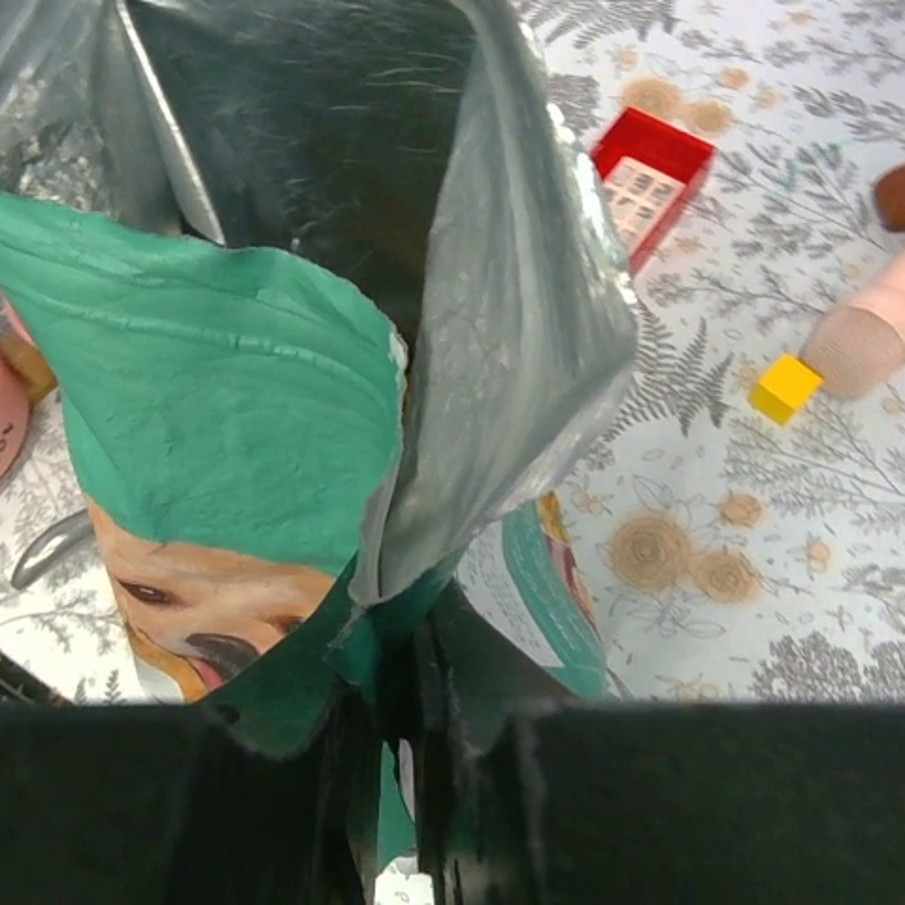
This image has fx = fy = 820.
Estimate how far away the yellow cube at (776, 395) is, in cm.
43.6
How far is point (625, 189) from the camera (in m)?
0.528
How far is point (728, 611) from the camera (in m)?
0.432
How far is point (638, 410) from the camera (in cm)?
47.8
